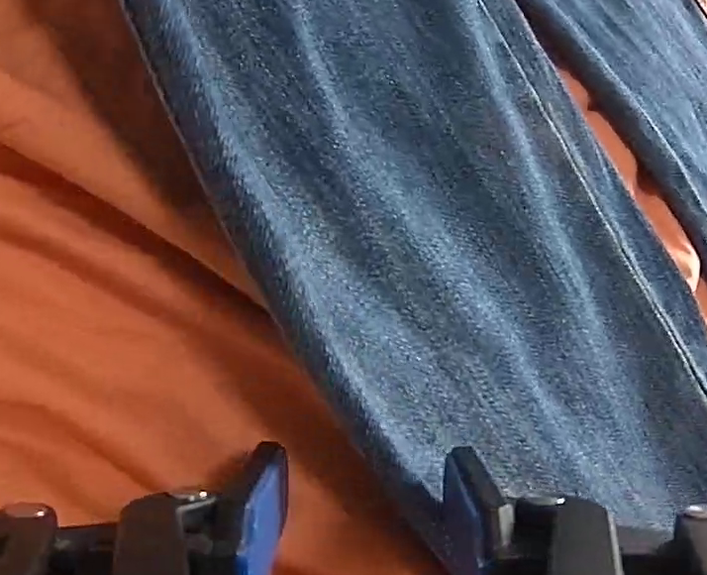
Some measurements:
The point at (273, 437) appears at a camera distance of 7 in.
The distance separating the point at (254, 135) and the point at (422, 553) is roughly 5 in.
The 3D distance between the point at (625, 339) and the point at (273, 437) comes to 6 in.
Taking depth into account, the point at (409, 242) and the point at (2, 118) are 4 in apart.
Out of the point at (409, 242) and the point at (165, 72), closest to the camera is the point at (165, 72).
